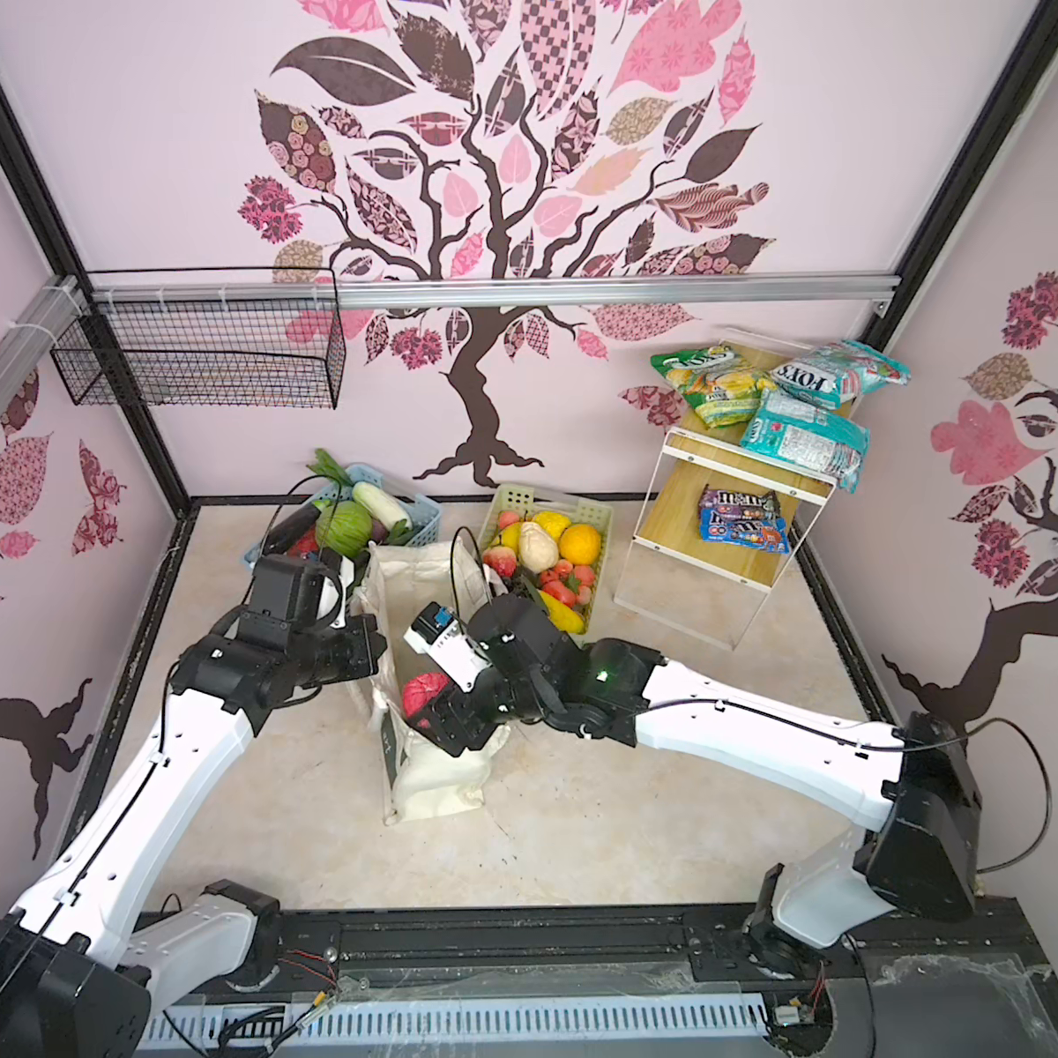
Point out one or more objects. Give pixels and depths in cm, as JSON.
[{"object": "green yellow snack bag", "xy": [718, 385], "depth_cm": 86.1}, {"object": "white wooden shelf rack", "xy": [755, 453], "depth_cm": 78.2}, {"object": "teal white snack bag", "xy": [838, 375], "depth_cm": 83.5}, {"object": "white daikon radish", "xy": [389, 510], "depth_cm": 115.3}]
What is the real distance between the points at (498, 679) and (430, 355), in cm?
62.5
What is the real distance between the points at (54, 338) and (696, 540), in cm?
92.2
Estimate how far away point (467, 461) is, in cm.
122.2
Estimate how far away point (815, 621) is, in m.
1.06
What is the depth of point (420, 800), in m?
0.86
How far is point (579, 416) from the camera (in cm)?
115.8
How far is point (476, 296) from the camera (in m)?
0.93
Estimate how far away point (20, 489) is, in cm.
82.4
